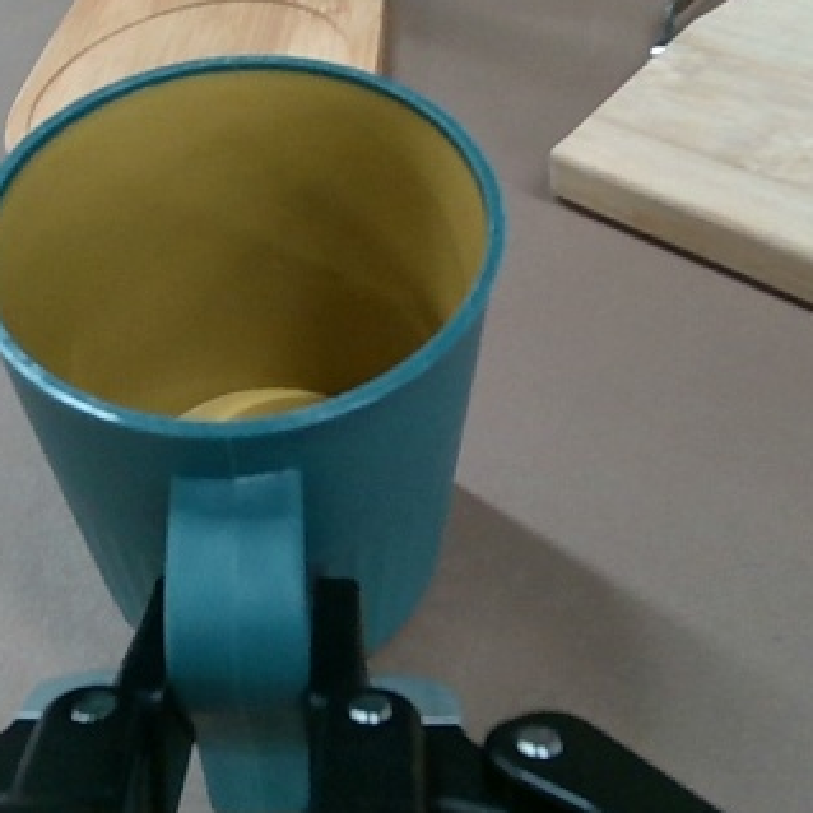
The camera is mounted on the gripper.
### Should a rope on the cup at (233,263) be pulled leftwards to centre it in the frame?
No

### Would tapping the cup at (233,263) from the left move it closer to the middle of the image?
Yes

